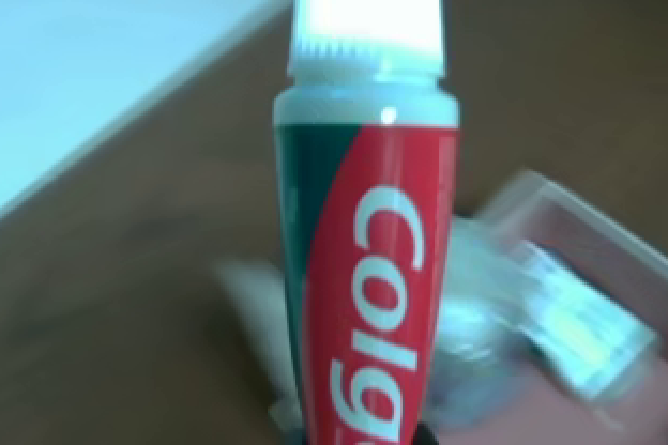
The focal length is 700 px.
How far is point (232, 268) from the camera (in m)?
0.49
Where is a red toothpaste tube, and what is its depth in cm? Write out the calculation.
Pixel: (367, 116)
Edges: (285, 252), (444, 252)
Span in the image = 444 - 285 = 159 px
Real span ≈ 1.7 cm
Distance from the camera = focal length · real span / span in the image = 700 · 1.7 / 159 = 7.5 cm
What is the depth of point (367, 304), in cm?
7.0
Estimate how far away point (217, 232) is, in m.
0.51
